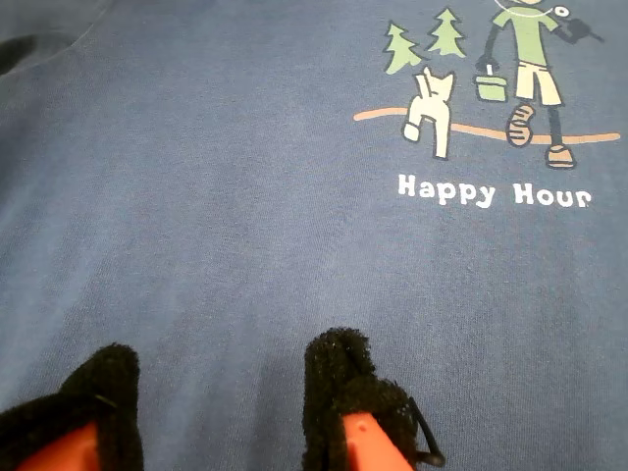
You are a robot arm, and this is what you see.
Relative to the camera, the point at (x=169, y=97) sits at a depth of 15.7 cm.
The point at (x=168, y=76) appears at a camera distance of 16.1 cm.
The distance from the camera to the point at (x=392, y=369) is 11.9 cm.
